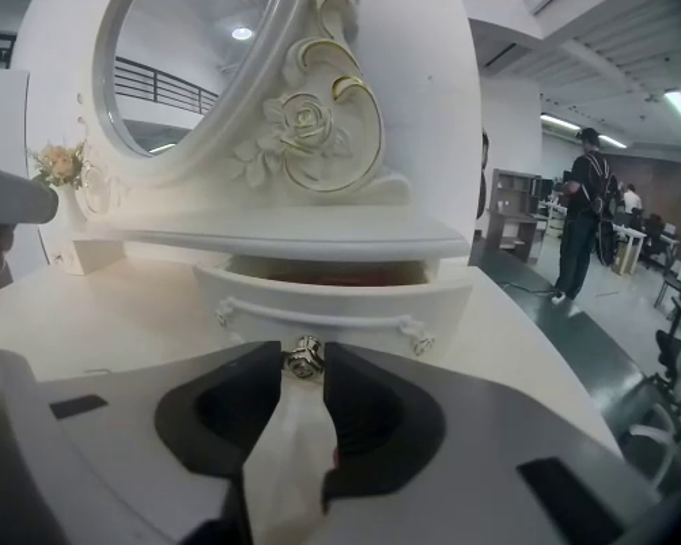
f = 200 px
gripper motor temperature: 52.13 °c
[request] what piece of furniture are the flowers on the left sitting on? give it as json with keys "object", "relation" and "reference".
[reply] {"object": "flowers", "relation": "on", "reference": "white dressing table"}
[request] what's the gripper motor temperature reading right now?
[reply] the gripper motor temperature reads 52.13 °c.
[request] Estimate the distance between the camera and the surface at <140, 282>. Give it in cm.
[reply] 22.7 centimeters
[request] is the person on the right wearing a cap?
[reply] yes, they're wearing a dark cap.
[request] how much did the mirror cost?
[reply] can't tell from the photo
[request] What's the straight distance from the surface at <193, 195> over to the spot near <307, 356>? Give it in cm.
[reply] 28.9 centimeters
[request] What distance separates the surface at <193, 195> from the camera? Give it in cm.
[reply] 24.4 centimeters
[request] Does the spot near <307, 356> lie farther from the camera than the surface at <367, 67>?
[reply] nope
